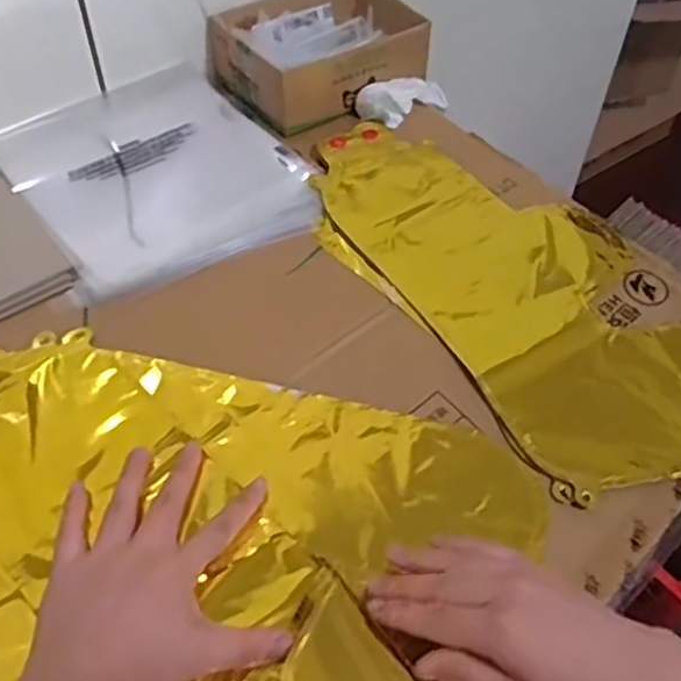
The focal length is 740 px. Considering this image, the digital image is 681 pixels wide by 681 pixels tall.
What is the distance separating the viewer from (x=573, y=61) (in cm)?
141.7

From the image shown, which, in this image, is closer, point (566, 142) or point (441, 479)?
point (441, 479)

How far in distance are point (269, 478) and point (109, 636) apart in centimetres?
12.3

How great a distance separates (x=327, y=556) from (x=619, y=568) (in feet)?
0.596

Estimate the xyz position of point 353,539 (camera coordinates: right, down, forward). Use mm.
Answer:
(10, 120, 469)

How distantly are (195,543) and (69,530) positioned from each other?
0.248ft

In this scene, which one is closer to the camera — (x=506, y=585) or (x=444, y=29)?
(x=506, y=585)

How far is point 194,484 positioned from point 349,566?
11.0 cm

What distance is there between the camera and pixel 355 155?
2.210 ft

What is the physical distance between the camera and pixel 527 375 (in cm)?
55.0

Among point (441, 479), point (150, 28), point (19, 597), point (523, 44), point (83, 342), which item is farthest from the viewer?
point (523, 44)

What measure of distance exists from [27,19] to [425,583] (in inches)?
21.54

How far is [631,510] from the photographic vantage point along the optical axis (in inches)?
19.08

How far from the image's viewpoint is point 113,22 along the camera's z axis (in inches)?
26.21

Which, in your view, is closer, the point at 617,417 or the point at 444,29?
the point at 617,417

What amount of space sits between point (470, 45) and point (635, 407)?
1166 mm

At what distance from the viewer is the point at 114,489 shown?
486mm

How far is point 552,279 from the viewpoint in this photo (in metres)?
0.599

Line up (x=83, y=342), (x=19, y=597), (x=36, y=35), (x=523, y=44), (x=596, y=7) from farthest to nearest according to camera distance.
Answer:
(x=523, y=44) → (x=596, y=7) → (x=36, y=35) → (x=83, y=342) → (x=19, y=597)

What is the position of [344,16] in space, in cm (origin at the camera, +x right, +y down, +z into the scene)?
(0.4, -35.9, 79.7)

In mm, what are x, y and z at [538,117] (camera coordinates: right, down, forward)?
(430, -482, 1536)

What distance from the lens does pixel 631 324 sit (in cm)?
57.9

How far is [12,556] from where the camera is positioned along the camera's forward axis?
46.3 cm
